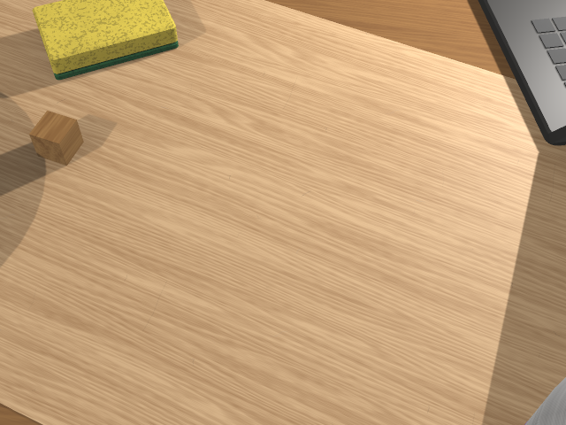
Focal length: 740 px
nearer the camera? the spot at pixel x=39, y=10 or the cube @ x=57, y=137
cube @ x=57, y=137
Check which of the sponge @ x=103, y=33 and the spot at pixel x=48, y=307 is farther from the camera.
sponge @ x=103, y=33
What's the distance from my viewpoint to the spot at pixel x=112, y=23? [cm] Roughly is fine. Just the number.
62
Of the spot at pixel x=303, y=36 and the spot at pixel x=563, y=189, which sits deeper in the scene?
spot at pixel x=303, y=36
